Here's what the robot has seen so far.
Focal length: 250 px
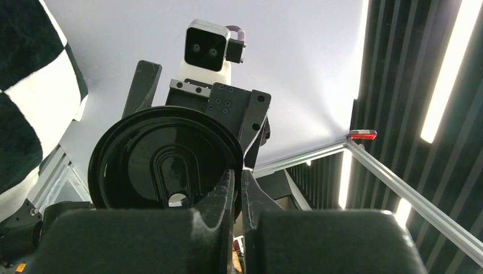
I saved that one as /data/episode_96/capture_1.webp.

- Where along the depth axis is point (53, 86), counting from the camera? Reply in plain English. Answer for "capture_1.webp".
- 0.420 m.
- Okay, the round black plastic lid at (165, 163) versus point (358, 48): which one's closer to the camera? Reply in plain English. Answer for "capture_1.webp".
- The round black plastic lid at (165, 163) is nearer the lens.
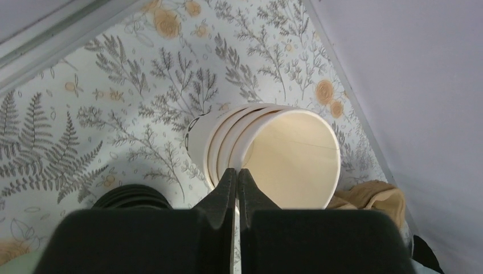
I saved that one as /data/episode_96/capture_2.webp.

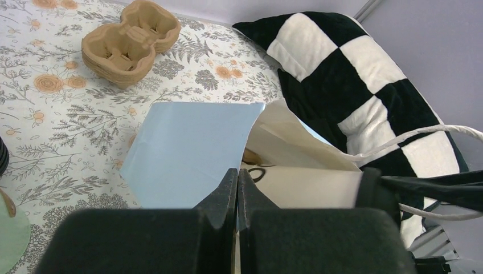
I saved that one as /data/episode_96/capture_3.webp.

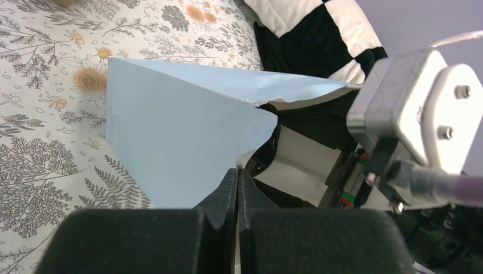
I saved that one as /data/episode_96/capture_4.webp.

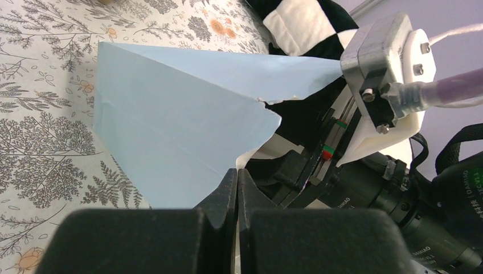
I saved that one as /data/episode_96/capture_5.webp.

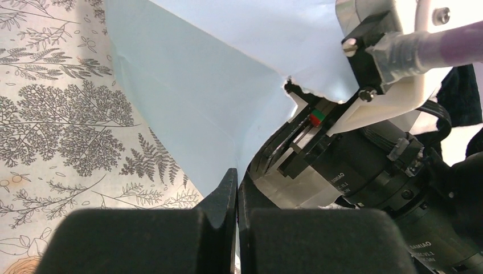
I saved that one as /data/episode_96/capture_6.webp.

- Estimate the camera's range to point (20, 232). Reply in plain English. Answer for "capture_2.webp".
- Depth: 0.248 m.
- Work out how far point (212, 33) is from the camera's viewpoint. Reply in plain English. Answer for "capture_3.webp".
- Its depth is about 0.678 m.
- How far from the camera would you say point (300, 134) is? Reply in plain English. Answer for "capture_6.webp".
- Around 0.128 m.
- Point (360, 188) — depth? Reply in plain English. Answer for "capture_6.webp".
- About 0.149 m.
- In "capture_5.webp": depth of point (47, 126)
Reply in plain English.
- Its depth is about 0.280 m.
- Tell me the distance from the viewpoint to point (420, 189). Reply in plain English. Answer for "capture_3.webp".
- It's roughly 0.142 m from the lens.
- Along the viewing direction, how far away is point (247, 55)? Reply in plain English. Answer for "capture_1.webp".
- 0.699 m, roughly.
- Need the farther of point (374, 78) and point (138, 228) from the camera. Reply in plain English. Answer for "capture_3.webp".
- Point (374, 78) sits farther back.
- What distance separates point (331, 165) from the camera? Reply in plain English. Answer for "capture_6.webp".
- Looks like 0.154 m.
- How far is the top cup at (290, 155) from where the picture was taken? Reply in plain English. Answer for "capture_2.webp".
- That's 0.214 m.
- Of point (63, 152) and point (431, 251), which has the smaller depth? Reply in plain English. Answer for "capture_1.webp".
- Point (63, 152), by the look of it.
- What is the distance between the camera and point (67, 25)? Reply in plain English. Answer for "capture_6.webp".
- Looks like 0.277 m.
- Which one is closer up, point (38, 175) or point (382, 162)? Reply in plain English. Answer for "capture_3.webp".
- point (38, 175)
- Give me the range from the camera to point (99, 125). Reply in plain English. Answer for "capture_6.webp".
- Approximately 0.279 m.
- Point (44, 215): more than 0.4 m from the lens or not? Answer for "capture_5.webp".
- No.
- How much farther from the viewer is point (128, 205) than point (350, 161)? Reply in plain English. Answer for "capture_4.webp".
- Approximately 0.169 m.
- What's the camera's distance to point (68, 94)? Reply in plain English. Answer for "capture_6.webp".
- Point (68, 94) sits about 0.267 m away.
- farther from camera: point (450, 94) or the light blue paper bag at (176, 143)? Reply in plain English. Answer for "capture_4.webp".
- The light blue paper bag at (176, 143) is the more distant one.
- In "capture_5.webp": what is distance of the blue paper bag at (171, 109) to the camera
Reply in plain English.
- Maybe 0.192 m.
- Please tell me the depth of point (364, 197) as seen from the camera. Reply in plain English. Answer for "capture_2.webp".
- About 0.374 m.
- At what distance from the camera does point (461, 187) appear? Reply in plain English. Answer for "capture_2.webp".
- The depth is 0.409 m.
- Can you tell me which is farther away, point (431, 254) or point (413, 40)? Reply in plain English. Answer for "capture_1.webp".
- Farther: point (431, 254)
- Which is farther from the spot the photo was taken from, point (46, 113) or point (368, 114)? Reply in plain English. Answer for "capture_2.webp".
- Point (368, 114).
